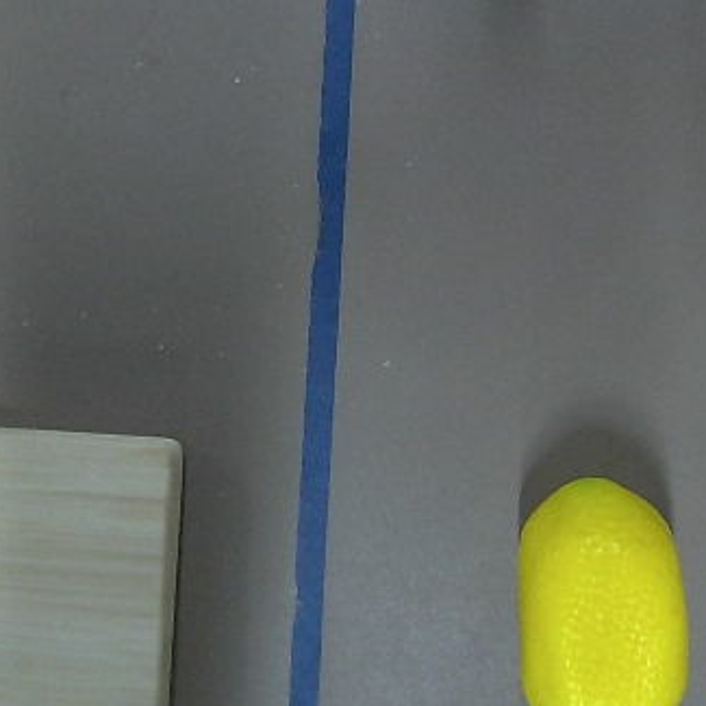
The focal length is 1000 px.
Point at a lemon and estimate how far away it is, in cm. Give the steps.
Position in the image: (607, 631)
Edge pixels: (522, 619), (687, 619)
Span in pixels = 687 - 522 = 165 px
Physical span ~ 5.1 cm
Distance from the camera = focal length * physical span / span in pixels = 1000 * 5.1 / 165 = 30.9 cm
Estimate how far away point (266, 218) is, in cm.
34.8
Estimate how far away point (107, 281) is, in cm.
34.7
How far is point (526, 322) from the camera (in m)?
0.347
